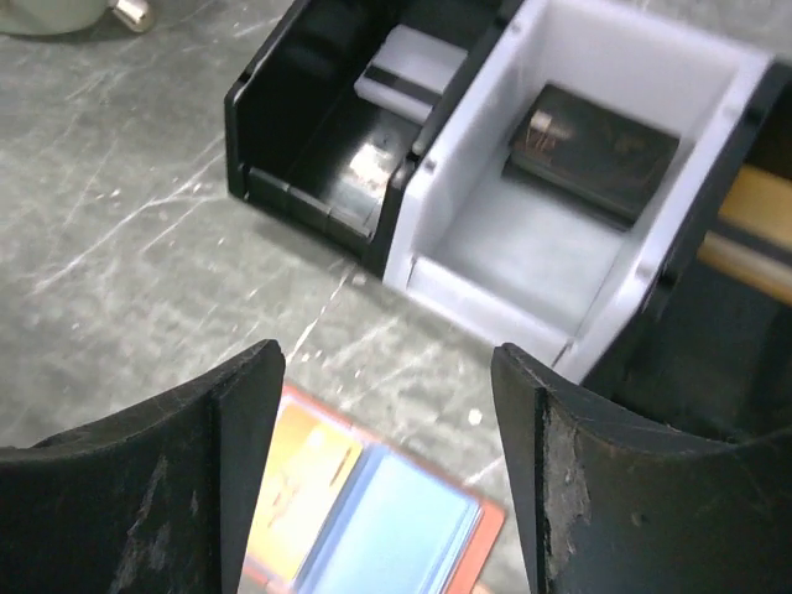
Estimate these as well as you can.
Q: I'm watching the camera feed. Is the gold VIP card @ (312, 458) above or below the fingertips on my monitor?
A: below
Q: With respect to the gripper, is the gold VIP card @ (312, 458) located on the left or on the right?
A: left
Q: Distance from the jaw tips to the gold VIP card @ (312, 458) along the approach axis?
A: 2.4 cm
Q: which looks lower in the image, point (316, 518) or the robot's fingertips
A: point (316, 518)
